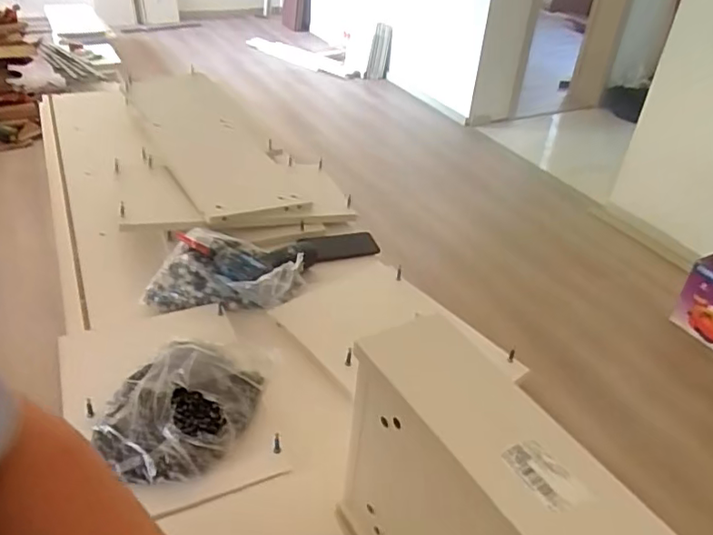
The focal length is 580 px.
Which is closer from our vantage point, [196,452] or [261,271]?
[196,452]

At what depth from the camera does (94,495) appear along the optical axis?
39.5cm

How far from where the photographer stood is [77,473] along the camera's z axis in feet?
1.298

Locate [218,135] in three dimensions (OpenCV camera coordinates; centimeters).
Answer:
(-40.1, -38.1, 164.1)

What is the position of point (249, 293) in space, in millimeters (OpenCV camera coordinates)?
(-194, 47, 1027)

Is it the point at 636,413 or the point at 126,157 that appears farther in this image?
the point at 636,413

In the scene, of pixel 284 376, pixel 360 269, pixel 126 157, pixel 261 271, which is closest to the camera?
pixel 284 376

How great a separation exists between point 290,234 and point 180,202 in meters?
0.314

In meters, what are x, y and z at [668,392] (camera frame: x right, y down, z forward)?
(1.238, 0.498, 2.369)

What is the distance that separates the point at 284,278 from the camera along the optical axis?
40.43 inches

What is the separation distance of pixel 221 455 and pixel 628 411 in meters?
2.029

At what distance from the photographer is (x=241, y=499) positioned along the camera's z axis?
72.3cm

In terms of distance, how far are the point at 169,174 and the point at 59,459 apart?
1174 millimetres

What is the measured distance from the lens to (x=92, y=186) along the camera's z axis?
1587 millimetres

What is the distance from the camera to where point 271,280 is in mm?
1014

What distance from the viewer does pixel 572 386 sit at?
234.0 centimetres

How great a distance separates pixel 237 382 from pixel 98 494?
435mm

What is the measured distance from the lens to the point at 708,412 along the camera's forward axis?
2.309 meters

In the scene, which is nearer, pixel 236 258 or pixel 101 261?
pixel 236 258

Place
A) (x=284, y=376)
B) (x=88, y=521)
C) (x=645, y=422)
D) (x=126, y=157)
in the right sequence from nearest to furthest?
(x=88, y=521), (x=284, y=376), (x=126, y=157), (x=645, y=422)

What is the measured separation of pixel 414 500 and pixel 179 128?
1357 mm

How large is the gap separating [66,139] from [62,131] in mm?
52

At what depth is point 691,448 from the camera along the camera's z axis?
2.292 meters
